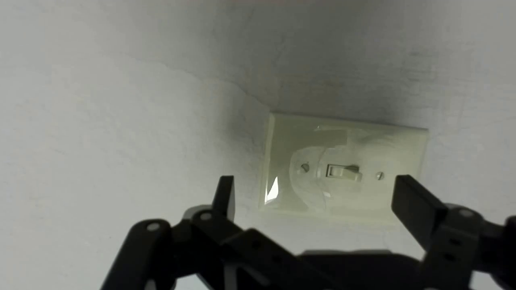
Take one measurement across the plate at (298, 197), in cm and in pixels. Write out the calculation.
Real span ≈ 8.0 cm
Edge pixels: (338, 219), (349, 121)
Apparent span = √((349 − 338)² + (219 − 121)²) = 99 px
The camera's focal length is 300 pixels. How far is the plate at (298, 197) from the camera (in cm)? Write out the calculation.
Distance from the camera = focal length × real span / apparent span = 300 × 8.0 / 99 = 24.2 cm
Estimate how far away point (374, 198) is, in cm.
23.9
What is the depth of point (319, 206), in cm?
24.0
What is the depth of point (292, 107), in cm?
22.5
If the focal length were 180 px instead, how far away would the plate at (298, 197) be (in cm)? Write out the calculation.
Distance from the camera = focal length × real span / apparent span = 180 × 8.0 / 99 = 14.5 cm
